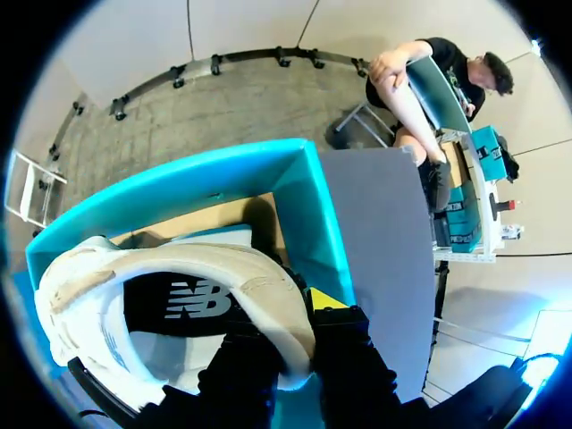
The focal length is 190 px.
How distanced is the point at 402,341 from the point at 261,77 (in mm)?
1594

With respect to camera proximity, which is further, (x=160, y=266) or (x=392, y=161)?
(x=392, y=161)

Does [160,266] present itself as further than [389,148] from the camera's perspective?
No

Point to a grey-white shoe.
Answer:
[133, 269]

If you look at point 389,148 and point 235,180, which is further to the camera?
point 389,148

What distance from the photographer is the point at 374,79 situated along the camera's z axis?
1.592 feet

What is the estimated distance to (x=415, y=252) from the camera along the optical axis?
0.328m

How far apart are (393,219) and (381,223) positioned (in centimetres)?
3.3

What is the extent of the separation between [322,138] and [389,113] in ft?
2.786

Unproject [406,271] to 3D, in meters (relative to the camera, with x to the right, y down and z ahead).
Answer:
(0.213, 0.101, 0.318)

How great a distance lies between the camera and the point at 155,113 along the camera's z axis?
2.710ft

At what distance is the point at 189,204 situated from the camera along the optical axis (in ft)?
0.563

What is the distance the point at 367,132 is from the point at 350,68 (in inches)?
31.83

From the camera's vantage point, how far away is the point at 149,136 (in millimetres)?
816

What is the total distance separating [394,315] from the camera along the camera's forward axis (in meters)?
0.303

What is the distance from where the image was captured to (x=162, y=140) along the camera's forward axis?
2.769ft

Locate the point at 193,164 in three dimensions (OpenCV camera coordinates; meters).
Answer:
(-0.062, -0.033, 0.096)

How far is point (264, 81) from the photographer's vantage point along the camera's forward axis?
1.067 metres
